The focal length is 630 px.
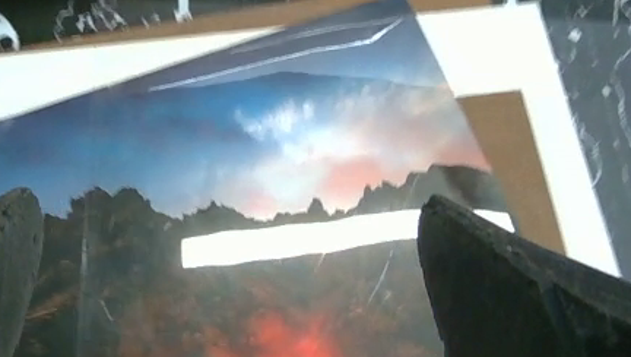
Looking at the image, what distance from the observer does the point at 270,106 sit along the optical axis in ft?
1.06

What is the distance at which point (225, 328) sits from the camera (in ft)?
0.98

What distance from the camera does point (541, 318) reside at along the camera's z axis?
0.314ft

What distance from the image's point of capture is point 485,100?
1.156ft

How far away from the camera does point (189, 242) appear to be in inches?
11.87

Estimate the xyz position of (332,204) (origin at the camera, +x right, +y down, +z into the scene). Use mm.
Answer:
(7, 12, 321)

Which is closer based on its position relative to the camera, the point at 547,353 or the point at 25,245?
the point at 547,353

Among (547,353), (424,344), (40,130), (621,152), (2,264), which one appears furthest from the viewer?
(621,152)

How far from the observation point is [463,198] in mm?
338

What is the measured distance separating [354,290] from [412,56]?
12.9cm

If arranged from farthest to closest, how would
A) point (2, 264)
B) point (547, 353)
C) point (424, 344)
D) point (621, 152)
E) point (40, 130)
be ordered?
point (621, 152) > point (424, 344) > point (40, 130) > point (2, 264) > point (547, 353)

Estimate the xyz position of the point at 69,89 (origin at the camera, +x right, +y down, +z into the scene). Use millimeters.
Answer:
(-124, -44, 302)

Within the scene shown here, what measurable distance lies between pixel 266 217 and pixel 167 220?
48 mm

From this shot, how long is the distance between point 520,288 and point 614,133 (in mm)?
301

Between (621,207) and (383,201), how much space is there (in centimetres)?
13.3

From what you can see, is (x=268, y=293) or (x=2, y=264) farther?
(x=268, y=293)

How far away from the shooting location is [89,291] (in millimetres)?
287

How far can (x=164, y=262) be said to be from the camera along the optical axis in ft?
0.97

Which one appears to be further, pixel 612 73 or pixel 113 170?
pixel 612 73

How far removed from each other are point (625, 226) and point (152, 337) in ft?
0.83

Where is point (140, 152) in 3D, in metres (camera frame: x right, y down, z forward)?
(-0.087, -0.013, 0.304)

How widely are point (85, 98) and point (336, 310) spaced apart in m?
0.16

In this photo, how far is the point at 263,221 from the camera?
312 millimetres
